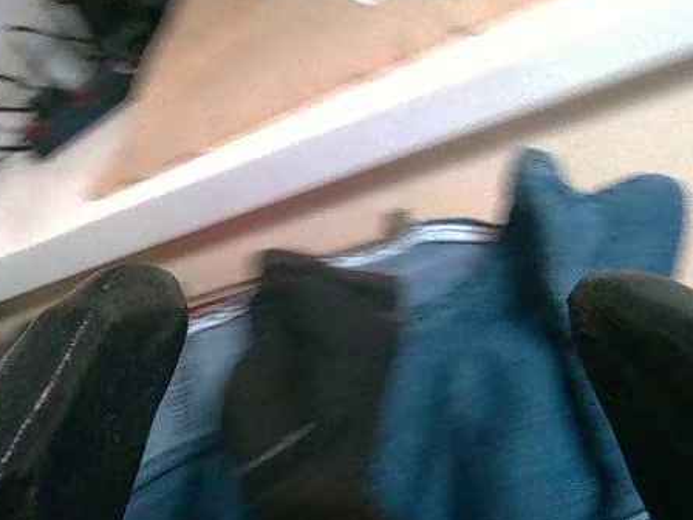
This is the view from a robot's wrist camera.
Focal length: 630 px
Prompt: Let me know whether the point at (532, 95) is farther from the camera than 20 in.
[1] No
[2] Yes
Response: 1

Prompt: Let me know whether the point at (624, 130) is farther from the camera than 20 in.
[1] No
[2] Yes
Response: 1

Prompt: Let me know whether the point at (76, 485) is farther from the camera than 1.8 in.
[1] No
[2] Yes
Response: 2

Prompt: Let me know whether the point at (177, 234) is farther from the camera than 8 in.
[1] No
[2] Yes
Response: 2

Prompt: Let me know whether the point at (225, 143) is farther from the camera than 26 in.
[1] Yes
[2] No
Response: 2

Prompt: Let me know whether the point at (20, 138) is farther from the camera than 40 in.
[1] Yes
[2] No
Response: 2

